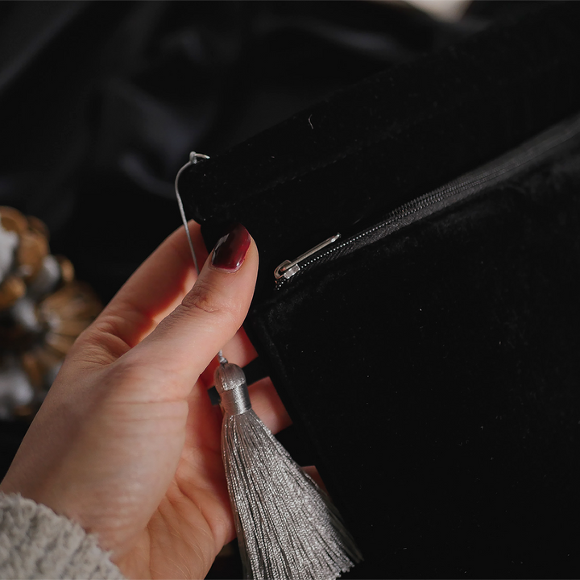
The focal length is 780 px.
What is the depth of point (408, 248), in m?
0.262
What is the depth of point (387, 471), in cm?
25.4
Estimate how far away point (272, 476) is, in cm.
25.2
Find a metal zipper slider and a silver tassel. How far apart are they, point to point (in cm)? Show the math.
Metal zipper slider: pixel (294, 264), depth ≈ 25.0 cm
Silver tassel: pixel (276, 498), depth ≈ 25.0 cm
Difference across the image ≈ 7.5 cm
Depth difference = 25.0 − 25.0 = 0.0 cm
Total distance = √(difference across the image² + depth difference²) = √(7.5² + 0.0²) = 7.5 cm
